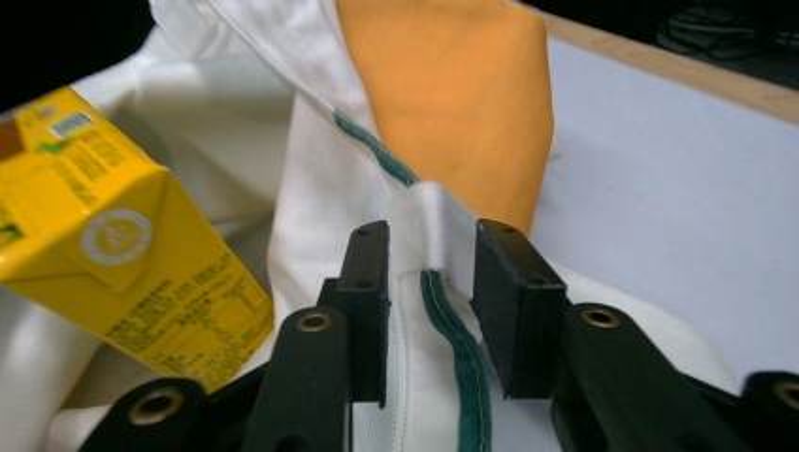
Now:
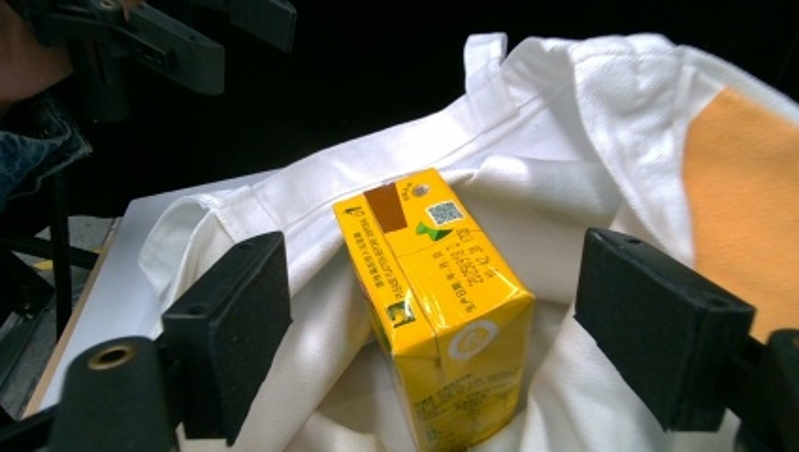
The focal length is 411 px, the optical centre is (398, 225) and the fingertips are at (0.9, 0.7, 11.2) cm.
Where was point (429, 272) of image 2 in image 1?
[44, 184]
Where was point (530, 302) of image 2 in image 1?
[166, 175]
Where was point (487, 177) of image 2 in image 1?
[153, 88]
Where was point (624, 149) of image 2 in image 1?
[264, 17]
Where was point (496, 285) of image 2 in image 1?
[122, 170]
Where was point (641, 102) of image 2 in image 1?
out of view
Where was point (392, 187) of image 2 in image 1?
[11, 120]
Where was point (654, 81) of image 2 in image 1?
out of view
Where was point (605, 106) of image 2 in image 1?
out of view
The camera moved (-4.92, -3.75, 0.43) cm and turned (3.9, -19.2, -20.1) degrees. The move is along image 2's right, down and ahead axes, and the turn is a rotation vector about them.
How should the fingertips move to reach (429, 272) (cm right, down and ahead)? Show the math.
Match in image 1: (44, 184)
Lens distortion: small
Corrected for the turn = (44, 184) rotated by (-3.9, 19.2, 20.1) degrees = (259, 141)
Disparity in x = 259 - 429 = -170 px
Pixels from centre = 259 - 398 = -139 px
Depth = (focal length * move right - pixels from centre * move ahead) / disparity = (411 * (-4.92) - (-139) * 0.43) / (-170) = (-2022.12 - (-59.77)) / (-170) = -1962.35 / (-170) = 11.5 cm
Right of the camera = (x - centre x) * depth / focal length = (429 - 398) * 11.5 / 411 = 0.9 cm
Down from the camera = (y - centre y) * depth / focal length = (272 - 225) * 11.5 / 411 = 1.3 cm
Offset = (right, down, depth) - fingertips = (0.9, 1.3, 11.5) - (0.9, 0.7, 11.2) = (0.0, 0.6, 0.3) cm
Between the fingers? yes
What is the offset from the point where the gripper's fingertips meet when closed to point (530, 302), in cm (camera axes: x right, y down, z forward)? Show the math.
Match in image 1: (166, 175)
Lens distortion: small
Corrected for the turn = (166, 175) rotated by (-3.9, 19.2, 20.1) degrees = (345, 161)
Disparity in x = 345 - 530 = -185 px
Pixels from centre = 345 - 398 = -53 px
Depth = (focal length * move right - pixels from centre * move ahead) / disparity = (411 * (-4.92) - (-53) * 0.43) / (-185) = (-2022.12 - (-22.79)) / (-185) = -1999.33 / (-185) = 10.8 cm
Right of the camera = (x - centre x) * depth / focal length = (530 - 398) * 10.8 / 411 = 3.5 cm
Down from the camera = (y - centre y) * depth / focal length = (302 - 225) * 10.8 / 411 = 2.0 cm
Offset = (right, down, depth) - fingertips = (3.5, 2.0, 10.8) - (0.9, 0.7, 11.2) = (2.6, 1.3, -0.4) cm
Between the fingers? maybe
